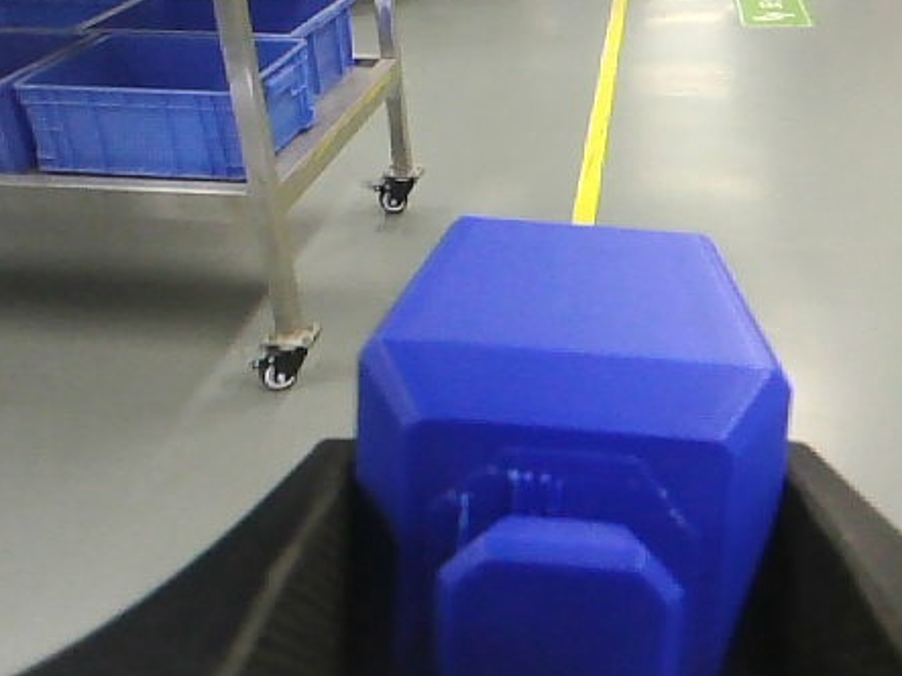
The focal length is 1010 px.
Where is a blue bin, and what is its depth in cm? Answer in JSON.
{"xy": [575, 387], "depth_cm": 10.3}
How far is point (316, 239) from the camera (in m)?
2.378
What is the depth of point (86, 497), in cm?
161.9
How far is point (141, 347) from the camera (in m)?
1.991
